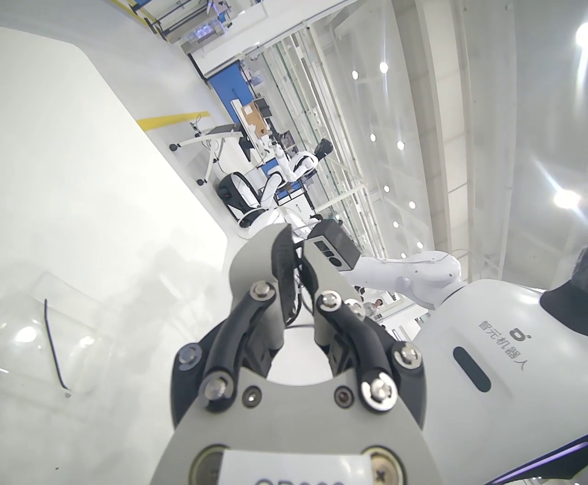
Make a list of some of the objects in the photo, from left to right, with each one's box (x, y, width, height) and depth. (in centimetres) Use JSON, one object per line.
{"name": "white wheeled table", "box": [169, 124, 74, 62], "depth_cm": 230.6}
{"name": "brown cardboard box", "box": [242, 102, 26, 36], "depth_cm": 239.7}

